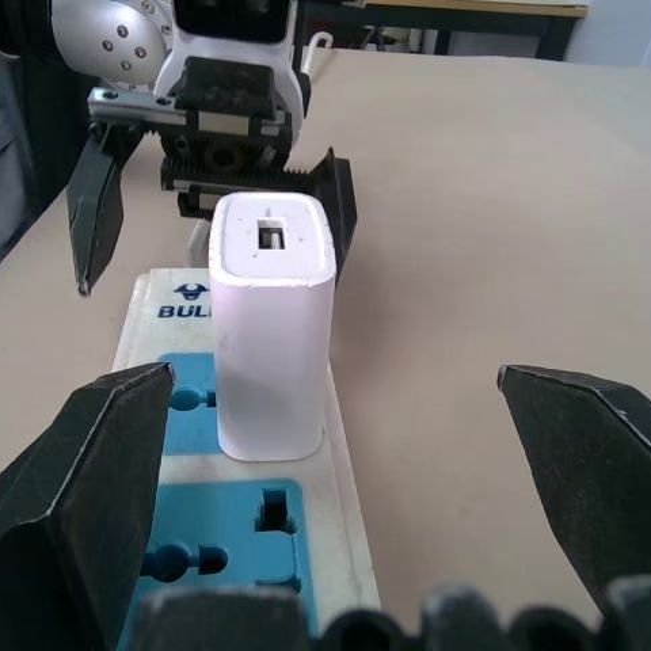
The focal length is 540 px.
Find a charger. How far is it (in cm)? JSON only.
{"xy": [271, 326], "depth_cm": 10.8}
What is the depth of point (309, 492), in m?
0.12
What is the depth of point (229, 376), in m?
0.11
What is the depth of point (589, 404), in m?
0.08
